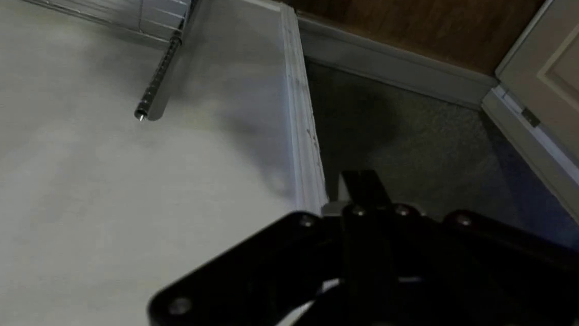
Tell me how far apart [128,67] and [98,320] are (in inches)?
20.32

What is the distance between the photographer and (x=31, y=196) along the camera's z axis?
48.7 centimetres

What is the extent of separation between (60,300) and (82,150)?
24.0 cm

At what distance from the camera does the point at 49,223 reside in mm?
466

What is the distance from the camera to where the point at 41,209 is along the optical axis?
477 millimetres

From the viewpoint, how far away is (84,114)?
24.45 inches

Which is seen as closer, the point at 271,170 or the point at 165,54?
the point at 271,170

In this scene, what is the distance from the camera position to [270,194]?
607 millimetres

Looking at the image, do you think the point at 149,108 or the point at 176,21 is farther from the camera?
the point at 176,21

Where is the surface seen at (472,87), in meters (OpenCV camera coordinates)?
(0.878, -0.362, 1.794)

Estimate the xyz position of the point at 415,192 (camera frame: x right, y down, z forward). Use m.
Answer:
(0.575, 0.135, 1.705)

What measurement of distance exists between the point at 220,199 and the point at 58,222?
20.8cm

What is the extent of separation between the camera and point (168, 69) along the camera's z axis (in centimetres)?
78.5

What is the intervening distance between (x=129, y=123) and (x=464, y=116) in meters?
2.01

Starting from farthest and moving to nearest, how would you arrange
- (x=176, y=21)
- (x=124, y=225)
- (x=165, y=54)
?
(x=176, y=21)
(x=165, y=54)
(x=124, y=225)

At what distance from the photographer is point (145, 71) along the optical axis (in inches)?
29.96

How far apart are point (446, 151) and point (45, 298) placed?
1.88 m

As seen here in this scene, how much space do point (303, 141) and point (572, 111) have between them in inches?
44.80

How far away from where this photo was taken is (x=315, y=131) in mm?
765

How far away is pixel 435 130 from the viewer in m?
2.01

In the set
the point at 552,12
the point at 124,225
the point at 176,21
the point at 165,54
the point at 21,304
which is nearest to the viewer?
the point at 21,304

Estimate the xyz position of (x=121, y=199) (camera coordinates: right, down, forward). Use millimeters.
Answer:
(-231, 51, 520)

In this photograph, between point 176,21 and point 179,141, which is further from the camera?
point 176,21
